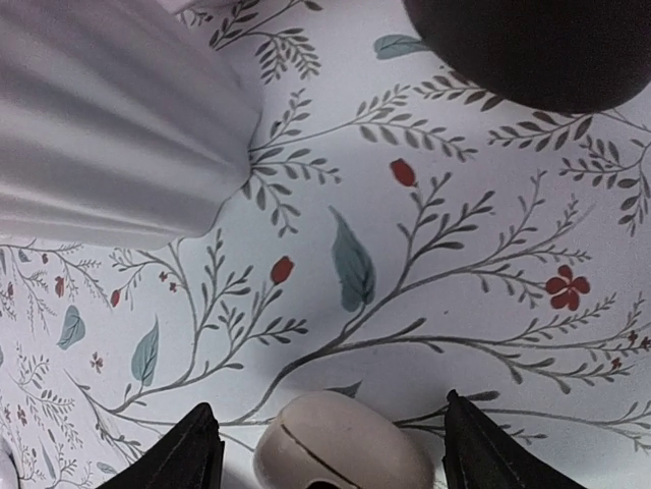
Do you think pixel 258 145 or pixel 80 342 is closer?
pixel 258 145

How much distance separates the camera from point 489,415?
91 millimetres

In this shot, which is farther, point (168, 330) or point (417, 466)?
point (168, 330)

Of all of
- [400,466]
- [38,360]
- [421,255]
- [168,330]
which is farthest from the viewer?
[38,360]

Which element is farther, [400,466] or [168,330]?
[168,330]

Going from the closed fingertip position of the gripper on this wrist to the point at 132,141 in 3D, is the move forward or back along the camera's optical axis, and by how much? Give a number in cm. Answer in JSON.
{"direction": "back", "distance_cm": 2.5}

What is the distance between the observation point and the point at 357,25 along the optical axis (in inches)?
4.46

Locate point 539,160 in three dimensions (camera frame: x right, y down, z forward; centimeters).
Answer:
(6.7, -2.6, 9.3)

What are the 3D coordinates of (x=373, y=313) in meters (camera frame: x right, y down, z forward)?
(0.014, 0.021, 0.104)

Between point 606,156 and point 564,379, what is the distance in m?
0.07

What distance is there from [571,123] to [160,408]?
18.9 cm

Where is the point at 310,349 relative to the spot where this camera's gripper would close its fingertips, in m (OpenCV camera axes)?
(-0.007, -0.018, 0.015)

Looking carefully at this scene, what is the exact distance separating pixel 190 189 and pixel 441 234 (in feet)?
0.25

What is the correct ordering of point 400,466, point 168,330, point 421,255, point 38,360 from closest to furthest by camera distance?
point 400,466
point 421,255
point 168,330
point 38,360

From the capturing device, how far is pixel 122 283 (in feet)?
0.44

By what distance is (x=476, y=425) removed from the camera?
73 millimetres

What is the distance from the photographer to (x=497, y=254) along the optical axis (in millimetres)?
95

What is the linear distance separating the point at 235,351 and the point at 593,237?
0.13 meters

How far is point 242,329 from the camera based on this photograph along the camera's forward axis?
0.12 metres

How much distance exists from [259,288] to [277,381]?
0.106 feet

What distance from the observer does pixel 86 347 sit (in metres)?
0.14

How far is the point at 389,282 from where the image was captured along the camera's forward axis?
0.10 metres

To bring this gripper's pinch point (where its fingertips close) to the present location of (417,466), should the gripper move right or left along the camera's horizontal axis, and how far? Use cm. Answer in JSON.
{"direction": "right", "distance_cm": 2.4}

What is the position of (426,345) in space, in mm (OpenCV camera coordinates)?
(30, 31, 99)

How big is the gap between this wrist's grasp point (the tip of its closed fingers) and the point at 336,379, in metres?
0.01

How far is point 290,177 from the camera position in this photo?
0.378ft

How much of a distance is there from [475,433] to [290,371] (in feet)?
0.20
